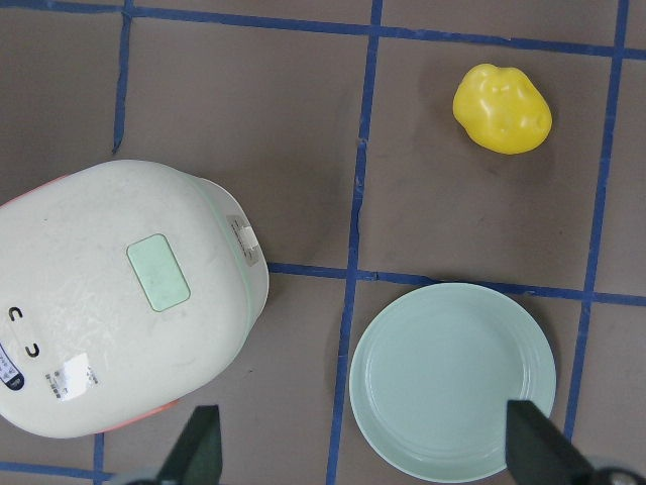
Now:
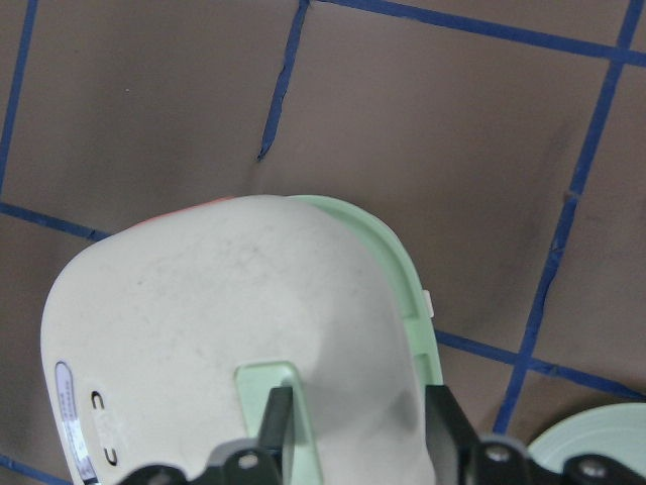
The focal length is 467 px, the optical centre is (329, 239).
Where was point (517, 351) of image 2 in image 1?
[346, 267]
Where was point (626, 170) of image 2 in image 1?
[396, 115]
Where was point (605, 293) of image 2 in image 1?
[399, 210]
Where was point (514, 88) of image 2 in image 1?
[304, 66]
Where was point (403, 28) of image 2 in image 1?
[210, 31]
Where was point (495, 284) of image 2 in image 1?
[319, 219]
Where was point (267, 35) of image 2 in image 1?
[102, 50]
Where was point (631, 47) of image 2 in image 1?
[381, 24]
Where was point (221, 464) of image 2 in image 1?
on the gripper
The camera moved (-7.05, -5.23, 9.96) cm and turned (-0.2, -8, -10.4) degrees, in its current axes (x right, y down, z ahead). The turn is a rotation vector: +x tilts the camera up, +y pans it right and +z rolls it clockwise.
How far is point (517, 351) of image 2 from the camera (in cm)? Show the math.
Same point in image 1: (346, 267)
Lens distortion: small
Corrected for the turn = (346, 267) rotated by (0.2, 8, 10.4) degrees = (406, 274)
Parallax in x = 406 - 517 = -111 px
Pixels from centre = 406 - 329 = 77 px
Depth = (focal length * move right - pixels from centre * move ahead) / parallax = (467 * (-7.05) - 77 * 9.96) / (-111) = (-3292.35 - 766.92) / (-111) = -4059.27 / (-111) = 36.6 cm
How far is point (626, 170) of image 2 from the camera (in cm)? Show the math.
Same point in image 1: (396, 115)
Lens distortion: small
Corrected for the turn = (396, 115) rotated by (0.2, 8, 10.4) degrees = (487, 130)
Parallax in x = 487 - 626 = -139 px
Pixels from centre = 487 - 329 = 158 px
Depth = (focal length * move right - pixels from centre * move ahead) / parallax = (467 * (-7.05) - 158 * 9.96) / (-139) = (-3292.35 - 1573.68) / (-139) = -4866.03 / (-139) = 35.0 cm
